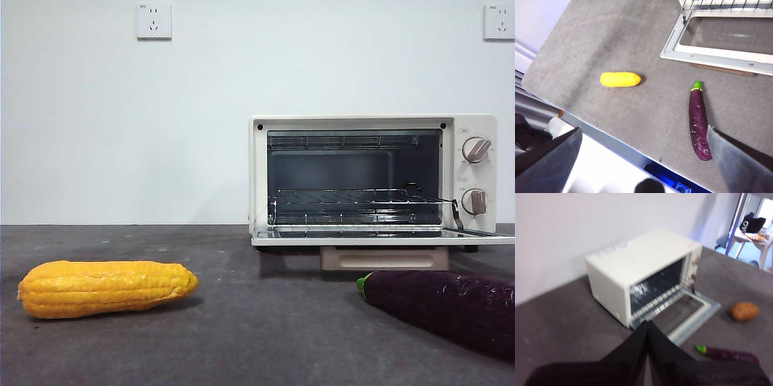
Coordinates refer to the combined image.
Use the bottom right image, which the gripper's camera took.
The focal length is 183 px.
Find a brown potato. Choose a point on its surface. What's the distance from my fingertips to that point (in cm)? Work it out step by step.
Where the fingertips would meet: pixel (648, 333), depth ~ 12.3 cm
Brown potato: pixel (744, 311), depth ~ 61.6 cm
Ahead = object depth - fingertip depth = 61.6 - 12.3 = 49.3 cm
Right of the fingertips ~ 32.6 cm
Down from the fingertips ~ 4.3 cm
Total distance = sqrt(ahead**2 + right**2 + down**2) = sqrt(49.3**2 + 32.6**2 + 4.3**2) = 59.3 cm
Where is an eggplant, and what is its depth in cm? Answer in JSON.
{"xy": [728, 354], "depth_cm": 51.5}
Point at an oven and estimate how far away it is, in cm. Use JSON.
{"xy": [636, 261], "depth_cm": 55.9}
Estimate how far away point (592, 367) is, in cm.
5.5
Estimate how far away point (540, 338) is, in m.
0.590
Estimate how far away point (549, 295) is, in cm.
74.4
